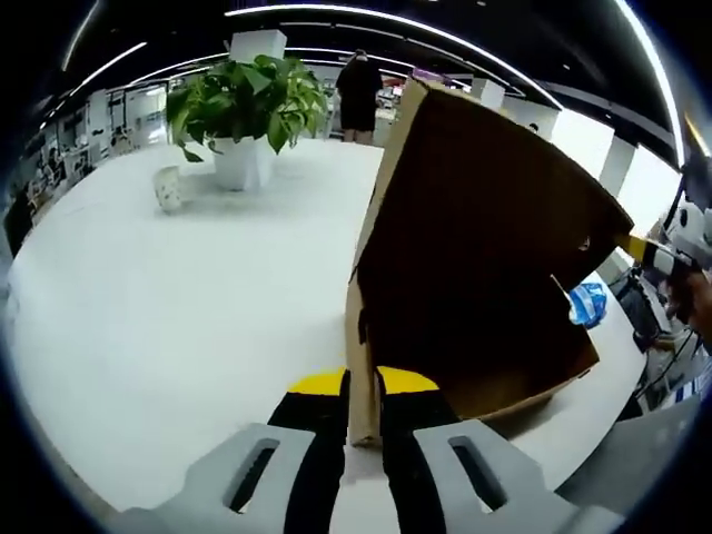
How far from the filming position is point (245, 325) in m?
0.235

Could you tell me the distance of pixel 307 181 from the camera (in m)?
0.542

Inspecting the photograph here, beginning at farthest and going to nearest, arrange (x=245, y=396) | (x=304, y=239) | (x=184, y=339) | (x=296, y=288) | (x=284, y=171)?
(x=284, y=171) → (x=304, y=239) → (x=296, y=288) → (x=184, y=339) → (x=245, y=396)

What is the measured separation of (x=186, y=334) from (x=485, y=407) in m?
0.346

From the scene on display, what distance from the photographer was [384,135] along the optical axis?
2762 millimetres

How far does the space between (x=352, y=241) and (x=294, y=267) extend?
0.112 m

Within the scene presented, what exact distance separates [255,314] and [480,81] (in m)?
7.348

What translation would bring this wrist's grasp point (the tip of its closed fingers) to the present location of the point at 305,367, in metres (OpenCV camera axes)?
(-0.057, 0.052, 0.092)

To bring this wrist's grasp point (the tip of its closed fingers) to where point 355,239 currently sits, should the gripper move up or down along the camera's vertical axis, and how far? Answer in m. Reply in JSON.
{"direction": "up", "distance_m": 0.094}

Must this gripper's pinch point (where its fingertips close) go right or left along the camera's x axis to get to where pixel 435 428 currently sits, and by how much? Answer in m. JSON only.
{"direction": "right", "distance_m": 0.024}

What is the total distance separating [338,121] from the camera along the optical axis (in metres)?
2.603

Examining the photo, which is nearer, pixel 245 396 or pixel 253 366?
pixel 245 396

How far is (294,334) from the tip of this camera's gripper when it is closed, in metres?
0.142

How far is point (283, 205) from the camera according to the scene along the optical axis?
438mm

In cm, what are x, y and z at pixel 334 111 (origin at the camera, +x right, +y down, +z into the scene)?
(-39.2, -196.8, 253.3)

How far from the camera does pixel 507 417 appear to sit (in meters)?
0.194

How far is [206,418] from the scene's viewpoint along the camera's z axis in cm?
14.7

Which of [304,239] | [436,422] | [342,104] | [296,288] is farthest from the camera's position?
[342,104]

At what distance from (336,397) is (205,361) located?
196mm

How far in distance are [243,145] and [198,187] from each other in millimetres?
189

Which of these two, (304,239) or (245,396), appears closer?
(245,396)

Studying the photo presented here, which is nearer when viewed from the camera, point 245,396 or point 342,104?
point 245,396

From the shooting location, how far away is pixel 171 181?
0.336 m

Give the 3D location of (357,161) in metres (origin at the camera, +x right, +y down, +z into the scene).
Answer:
(-0.025, -0.351, 0.742)

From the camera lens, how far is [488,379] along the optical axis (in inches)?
8.87

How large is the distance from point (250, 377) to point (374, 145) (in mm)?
3146

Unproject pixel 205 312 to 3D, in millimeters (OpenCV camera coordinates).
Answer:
(-191, 55, 232)
